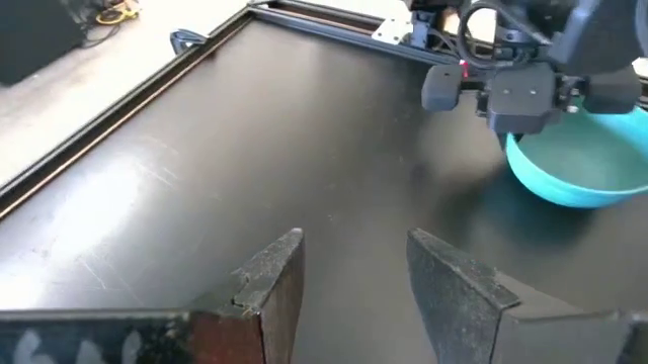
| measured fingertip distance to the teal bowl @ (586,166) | 41.2cm. |
